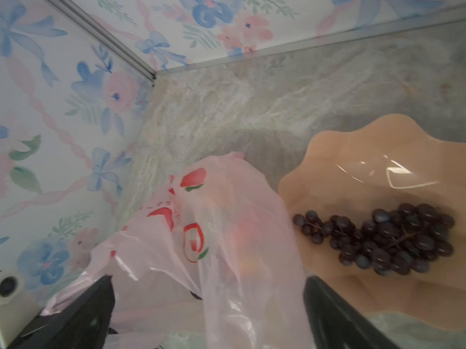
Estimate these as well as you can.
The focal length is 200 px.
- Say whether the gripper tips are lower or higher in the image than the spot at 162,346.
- Higher.
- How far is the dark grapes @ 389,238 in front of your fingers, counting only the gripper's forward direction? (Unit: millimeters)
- Roughly 145 mm.
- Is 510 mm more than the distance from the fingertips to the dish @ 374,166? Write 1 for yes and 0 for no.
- 1
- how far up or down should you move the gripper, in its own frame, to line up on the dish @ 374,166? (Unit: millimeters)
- Down by 49 mm.
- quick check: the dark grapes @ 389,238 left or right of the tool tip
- Right.
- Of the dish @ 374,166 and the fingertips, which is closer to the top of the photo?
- The dish @ 374,166.
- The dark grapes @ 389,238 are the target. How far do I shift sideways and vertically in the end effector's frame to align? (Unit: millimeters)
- Right by 237 mm, down by 108 mm.
